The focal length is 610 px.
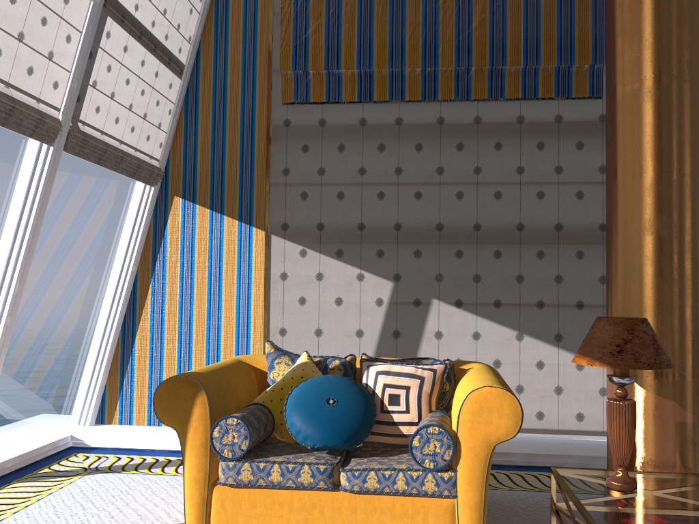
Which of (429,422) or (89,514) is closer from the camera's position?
(429,422)

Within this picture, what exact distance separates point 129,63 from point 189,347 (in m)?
2.33

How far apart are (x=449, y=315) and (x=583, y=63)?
230 centimetres

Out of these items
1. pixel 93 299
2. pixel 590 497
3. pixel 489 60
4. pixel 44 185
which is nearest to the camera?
pixel 44 185

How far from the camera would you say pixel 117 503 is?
3526 mm

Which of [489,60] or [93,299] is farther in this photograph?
[93,299]

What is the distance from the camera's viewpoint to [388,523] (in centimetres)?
289

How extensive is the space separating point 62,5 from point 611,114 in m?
3.25

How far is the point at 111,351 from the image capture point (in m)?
5.22

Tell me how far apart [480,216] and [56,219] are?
25961 millimetres

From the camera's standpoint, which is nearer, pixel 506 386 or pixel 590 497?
pixel 506 386

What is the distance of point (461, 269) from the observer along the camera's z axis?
5035mm

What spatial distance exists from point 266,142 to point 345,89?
2.66ft

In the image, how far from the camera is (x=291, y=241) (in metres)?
5.19

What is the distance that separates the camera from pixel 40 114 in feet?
11.7

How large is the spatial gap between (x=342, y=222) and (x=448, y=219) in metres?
0.90

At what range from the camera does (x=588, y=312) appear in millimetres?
4914

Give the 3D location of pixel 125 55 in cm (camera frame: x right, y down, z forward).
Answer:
(-170, -152, 433)

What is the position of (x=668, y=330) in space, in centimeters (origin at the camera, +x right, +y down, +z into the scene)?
(158, 32, 312)

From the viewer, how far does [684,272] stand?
123 inches

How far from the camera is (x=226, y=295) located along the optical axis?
5.20 metres

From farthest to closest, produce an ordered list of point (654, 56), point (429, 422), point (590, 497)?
point (590, 497)
point (654, 56)
point (429, 422)

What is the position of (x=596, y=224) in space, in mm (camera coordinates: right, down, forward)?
(1907, -362, 4941)
